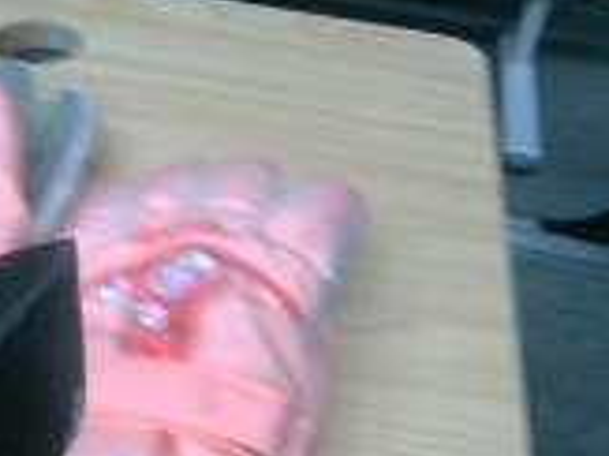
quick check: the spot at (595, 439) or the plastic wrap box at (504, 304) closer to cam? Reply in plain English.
I can't tell, because I don't see any plastic wrap box.
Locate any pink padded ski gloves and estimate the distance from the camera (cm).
(128, 349), 23.2 cm
